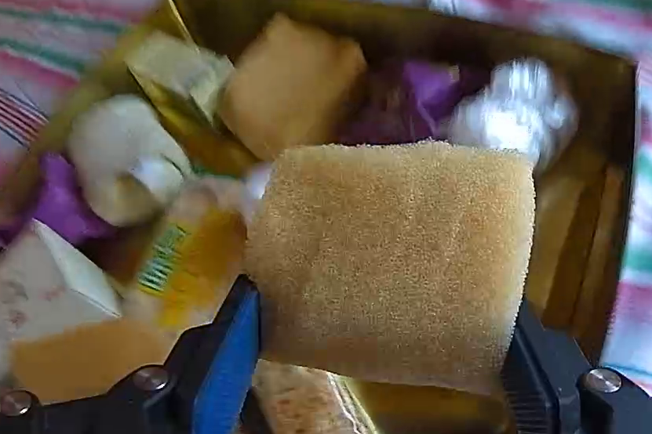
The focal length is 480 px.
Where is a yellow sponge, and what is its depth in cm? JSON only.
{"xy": [387, 262], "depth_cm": 10.1}
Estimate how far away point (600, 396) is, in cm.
6.9
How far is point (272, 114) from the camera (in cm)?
22.7
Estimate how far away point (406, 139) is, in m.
0.21
